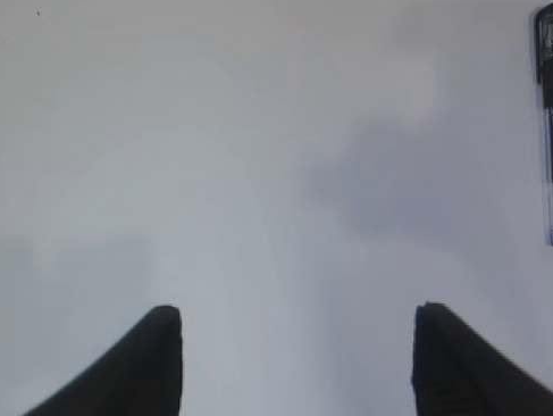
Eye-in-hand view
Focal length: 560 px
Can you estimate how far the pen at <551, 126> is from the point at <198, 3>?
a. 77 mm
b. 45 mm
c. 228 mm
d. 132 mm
c.
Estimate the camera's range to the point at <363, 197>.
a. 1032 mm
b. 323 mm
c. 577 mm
b.
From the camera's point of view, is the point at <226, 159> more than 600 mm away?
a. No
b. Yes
a.
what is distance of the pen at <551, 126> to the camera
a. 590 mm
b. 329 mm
b.
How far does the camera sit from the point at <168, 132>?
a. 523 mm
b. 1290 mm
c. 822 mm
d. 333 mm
d.
